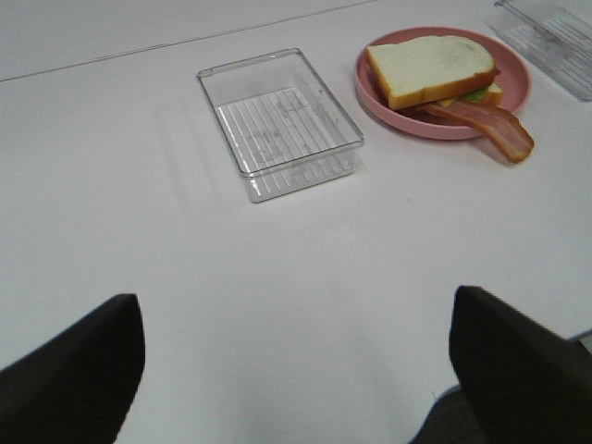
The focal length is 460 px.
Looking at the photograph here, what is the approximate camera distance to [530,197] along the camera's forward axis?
46.7 cm

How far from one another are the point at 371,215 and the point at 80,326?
0.382 meters

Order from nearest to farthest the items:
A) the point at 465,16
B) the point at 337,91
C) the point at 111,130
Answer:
the point at 111,130 → the point at 337,91 → the point at 465,16

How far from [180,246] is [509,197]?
33.2 centimetres

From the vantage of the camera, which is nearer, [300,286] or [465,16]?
[300,286]

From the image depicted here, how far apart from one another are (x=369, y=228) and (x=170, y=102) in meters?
0.312

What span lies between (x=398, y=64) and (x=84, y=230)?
1.283 ft

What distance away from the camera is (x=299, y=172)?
0.462 m

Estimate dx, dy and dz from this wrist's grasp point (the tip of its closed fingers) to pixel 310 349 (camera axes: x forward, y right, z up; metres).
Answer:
(0.248, 0.013, -0.087)

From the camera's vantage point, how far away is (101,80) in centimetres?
62.2

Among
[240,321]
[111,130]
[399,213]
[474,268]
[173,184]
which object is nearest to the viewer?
[240,321]

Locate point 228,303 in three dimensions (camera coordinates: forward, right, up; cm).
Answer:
(39.7, -5.7, -8.9)

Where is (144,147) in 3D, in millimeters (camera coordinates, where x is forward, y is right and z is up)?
(532, -174, 63)

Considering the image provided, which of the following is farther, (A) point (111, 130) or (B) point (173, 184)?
(A) point (111, 130)

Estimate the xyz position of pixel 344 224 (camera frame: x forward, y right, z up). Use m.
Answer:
(0.452, 0.050, -0.022)

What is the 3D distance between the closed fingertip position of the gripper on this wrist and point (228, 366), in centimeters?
26.5

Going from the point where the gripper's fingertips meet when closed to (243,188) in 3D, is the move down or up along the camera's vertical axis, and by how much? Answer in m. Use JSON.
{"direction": "up", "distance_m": 0.046}

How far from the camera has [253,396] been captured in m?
0.346

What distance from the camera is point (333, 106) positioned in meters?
0.505

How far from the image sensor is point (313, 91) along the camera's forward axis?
1.817 ft

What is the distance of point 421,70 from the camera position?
0.529 m

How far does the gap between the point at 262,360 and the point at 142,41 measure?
0.526 meters

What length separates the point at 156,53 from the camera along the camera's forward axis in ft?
2.176

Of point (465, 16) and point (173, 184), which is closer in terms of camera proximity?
point (173, 184)

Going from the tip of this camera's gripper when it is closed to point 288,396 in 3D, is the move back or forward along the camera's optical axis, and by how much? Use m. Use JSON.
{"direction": "forward", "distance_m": 0.224}

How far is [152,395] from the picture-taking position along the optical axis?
1.144 feet

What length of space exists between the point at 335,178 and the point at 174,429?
281 millimetres
